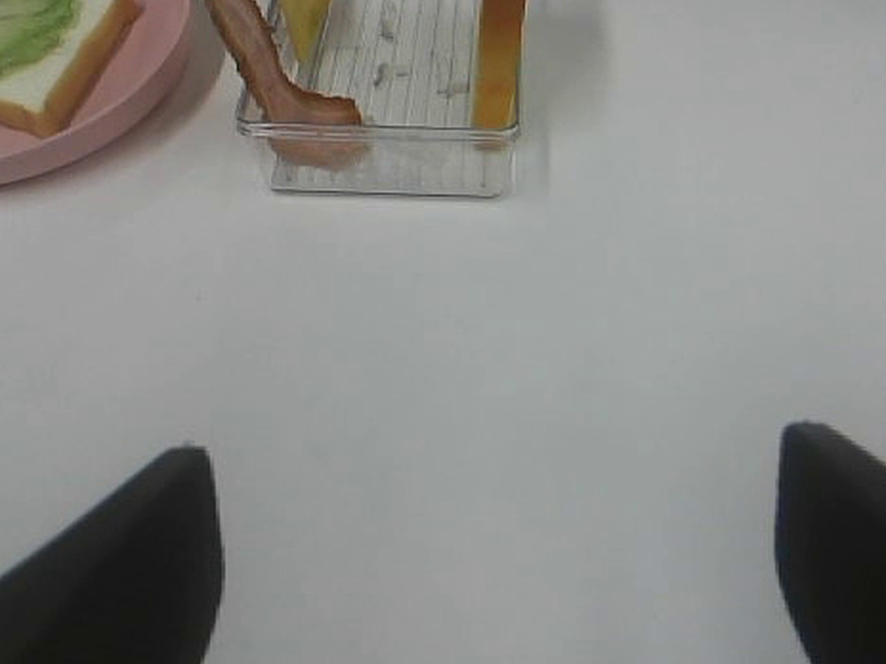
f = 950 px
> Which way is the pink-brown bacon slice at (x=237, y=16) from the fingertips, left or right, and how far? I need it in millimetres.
Probably 106 millimetres to the left.
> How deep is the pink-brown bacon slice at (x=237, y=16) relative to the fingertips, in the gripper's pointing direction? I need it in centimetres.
35.0 centimetres.
